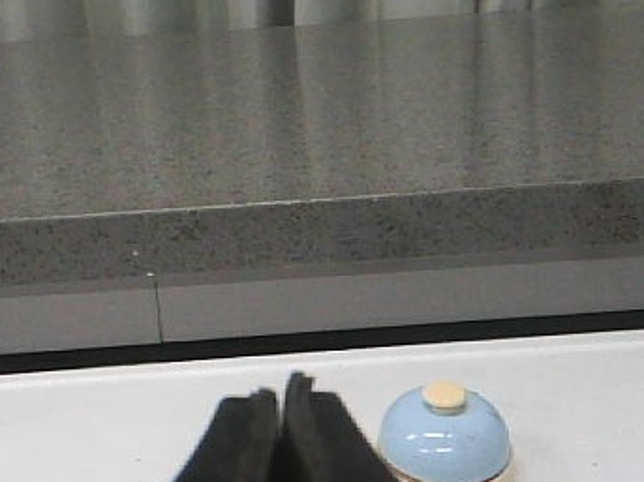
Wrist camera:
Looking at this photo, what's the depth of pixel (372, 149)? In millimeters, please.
594 millimetres
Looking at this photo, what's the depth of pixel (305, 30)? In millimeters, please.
1033 millimetres
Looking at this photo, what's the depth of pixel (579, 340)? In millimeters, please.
544 millimetres
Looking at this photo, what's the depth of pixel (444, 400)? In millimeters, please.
417 millimetres
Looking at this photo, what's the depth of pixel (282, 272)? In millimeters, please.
536 millimetres
